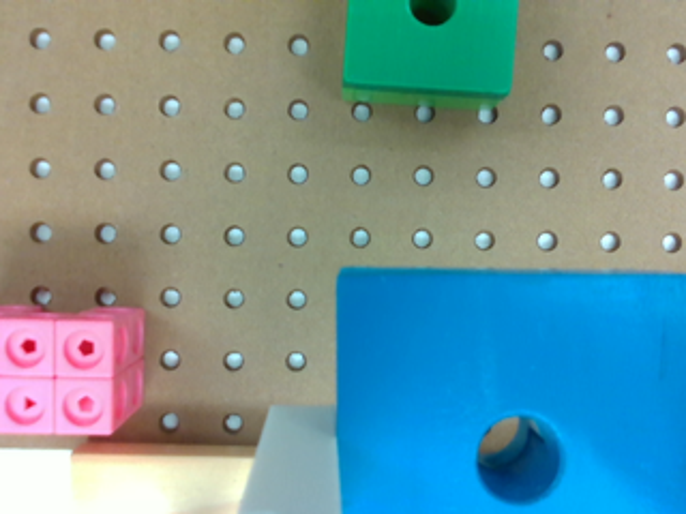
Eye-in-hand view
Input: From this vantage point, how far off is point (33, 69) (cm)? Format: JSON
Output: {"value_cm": 26.0}
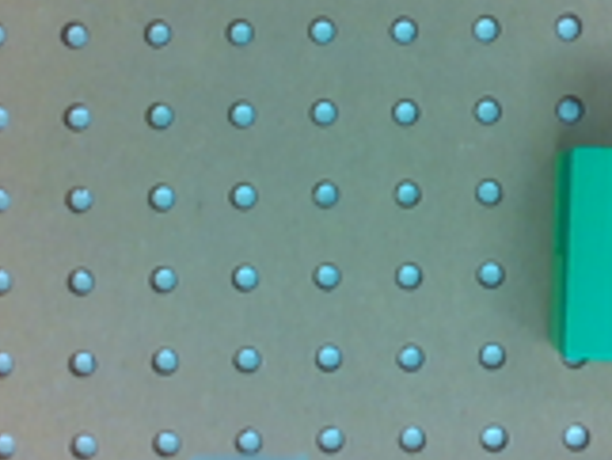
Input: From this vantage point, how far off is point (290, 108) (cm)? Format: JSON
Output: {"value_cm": 35.9}
